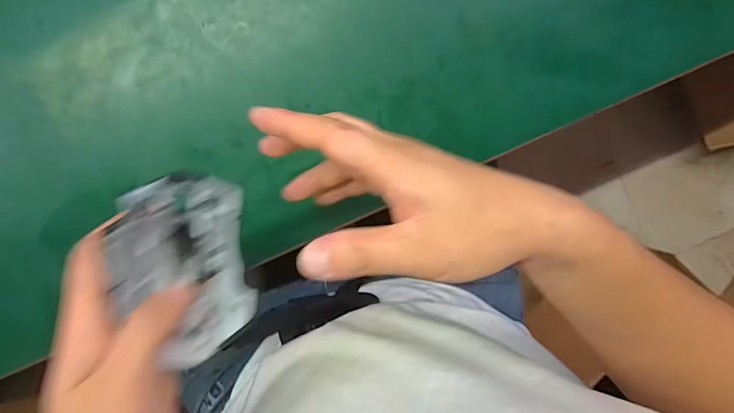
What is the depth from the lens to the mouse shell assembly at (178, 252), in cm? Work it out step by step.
Edge pixels: (180, 173), (180, 371)
Actual span across the view ≈ 11.5 cm
Apparent span = 371 - 173 = 198 px
Focal length ≈ 420 px
Distance = focal length * actual span / apparent span = 420 * 11.5 / 198 = 24.4 cm
